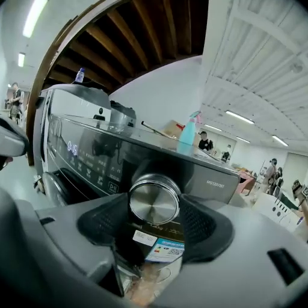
Which is farther from the spot the photo was taken from, the dark grey washing machine at (x=220, y=181) or the blue bottle at (x=187, y=135)? -> The blue bottle.
Estimate the camera's range to point (x=78, y=120). -> About 5.3 in.
Which is the far one, point (x=171, y=115) or point (x=145, y=158)? -> Point (x=171, y=115).
nearer the camera? point (x=157, y=120) or point (x=194, y=124) -> Point (x=194, y=124).
I need the actual distance from the dark grey washing machine at (x=220, y=181) to the blue bottle at (x=187, y=135), not the on-screen one. -> About 16.5 in.
For this image, determine the depth of point (x=181, y=158). -> About 4.3 in.
Need depth of point (x=231, y=97) from the camera. -> About 80.0 in.
Estimate the distance that separates point (x=231, y=97) and point (x=181, y=158). -> About 138.3 in.
